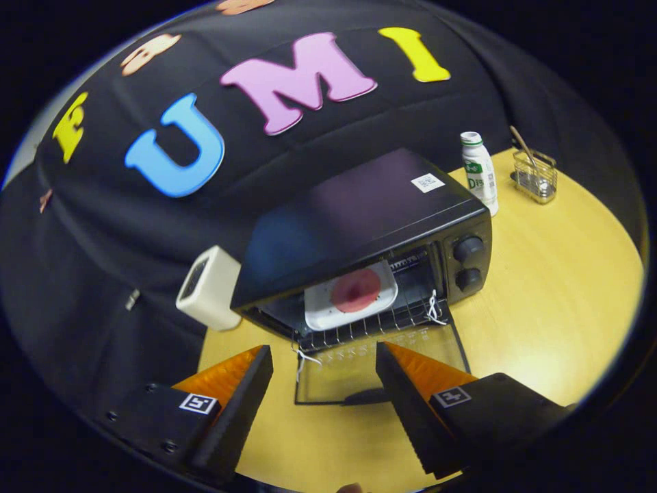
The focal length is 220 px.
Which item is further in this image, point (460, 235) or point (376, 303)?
point (376, 303)

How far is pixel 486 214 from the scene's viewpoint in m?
0.179

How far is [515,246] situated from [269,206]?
676 mm

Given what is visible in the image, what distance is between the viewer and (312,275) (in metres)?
0.236

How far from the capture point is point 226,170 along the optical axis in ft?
1.948

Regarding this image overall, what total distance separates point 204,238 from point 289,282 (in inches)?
24.53

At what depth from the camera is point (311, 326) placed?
11.84 inches

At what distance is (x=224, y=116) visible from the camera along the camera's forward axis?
48.2 centimetres

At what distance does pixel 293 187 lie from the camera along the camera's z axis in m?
0.669

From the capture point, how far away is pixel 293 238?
30.9 cm

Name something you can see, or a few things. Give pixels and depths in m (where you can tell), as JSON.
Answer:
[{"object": "light wooden table", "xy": [564, 307]}, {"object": "white bottle", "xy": [480, 172], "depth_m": 0.316}, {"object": "wire basket", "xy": [535, 176]}, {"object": "cream-coloured boxy appliance", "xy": [209, 287], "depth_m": 0.483}, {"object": "white tray", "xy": [321, 315], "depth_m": 0.318}, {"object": "square code", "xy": [427, 181], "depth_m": 0.249}]

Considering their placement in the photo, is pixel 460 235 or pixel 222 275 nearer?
pixel 460 235

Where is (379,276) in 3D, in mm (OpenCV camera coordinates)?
(76, 52, 325)

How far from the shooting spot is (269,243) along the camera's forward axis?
0.335m

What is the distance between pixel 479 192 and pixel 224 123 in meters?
0.665

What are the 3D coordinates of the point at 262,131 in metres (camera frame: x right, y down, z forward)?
(-0.184, -0.377, 0.537)

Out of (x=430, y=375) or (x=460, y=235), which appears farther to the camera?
(x=460, y=235)

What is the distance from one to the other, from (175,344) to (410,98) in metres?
1.302
